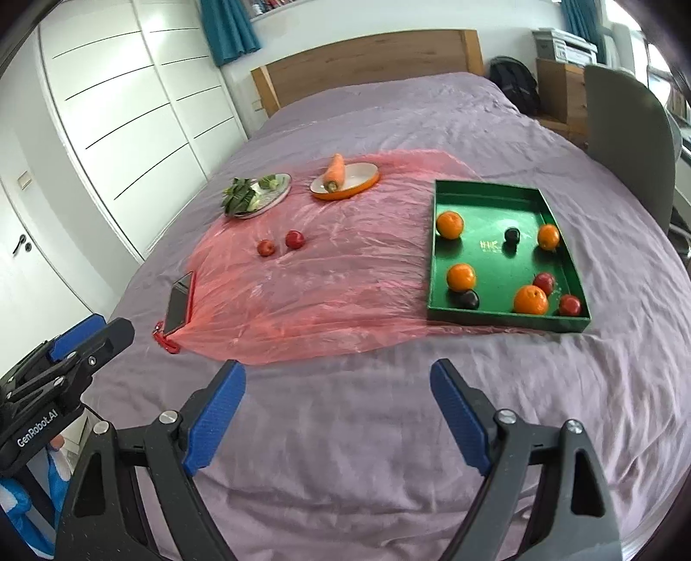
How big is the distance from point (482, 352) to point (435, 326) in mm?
63

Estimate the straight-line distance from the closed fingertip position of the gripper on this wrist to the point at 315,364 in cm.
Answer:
18.7

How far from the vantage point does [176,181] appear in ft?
3.820

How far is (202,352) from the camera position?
0.369 metres

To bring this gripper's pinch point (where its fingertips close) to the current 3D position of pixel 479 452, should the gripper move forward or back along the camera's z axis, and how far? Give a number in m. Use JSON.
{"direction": "back", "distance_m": 0.067}

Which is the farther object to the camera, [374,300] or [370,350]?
[374,300]

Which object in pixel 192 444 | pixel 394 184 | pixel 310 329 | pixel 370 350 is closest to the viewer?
pixel 192 444

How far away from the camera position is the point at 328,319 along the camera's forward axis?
33.8 centimetres

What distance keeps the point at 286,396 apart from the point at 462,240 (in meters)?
0.334

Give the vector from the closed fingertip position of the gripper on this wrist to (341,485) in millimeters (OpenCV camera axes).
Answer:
(3, 154, 78)

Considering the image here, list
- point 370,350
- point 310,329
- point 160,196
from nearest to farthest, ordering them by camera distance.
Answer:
point 370,350, point 310,329, point 160,196

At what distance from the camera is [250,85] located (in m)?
1.476

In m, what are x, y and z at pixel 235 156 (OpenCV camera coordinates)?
(-0.509, -0.661, 1.137)

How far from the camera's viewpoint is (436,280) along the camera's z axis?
0.340m

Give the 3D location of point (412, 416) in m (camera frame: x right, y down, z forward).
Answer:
(0.074, 0.125, 0.235)

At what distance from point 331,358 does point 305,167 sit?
0.584m

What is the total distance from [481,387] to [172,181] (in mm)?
1536

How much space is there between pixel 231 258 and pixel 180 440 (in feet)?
1.606

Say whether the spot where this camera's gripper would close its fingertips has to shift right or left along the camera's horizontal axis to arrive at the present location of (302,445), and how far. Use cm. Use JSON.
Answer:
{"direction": "left", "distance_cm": 3.8}

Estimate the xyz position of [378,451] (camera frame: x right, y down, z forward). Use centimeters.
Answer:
(3.9, 15.7, 22.2)

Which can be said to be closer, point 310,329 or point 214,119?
point 310,329

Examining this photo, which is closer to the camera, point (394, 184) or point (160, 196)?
point (394, 184)

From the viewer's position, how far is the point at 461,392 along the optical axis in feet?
0.279

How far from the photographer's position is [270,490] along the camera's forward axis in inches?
8.56

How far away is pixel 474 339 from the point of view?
26.6 centimetres

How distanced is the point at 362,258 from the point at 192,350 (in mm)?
311

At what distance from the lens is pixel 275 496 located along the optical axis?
213 mm
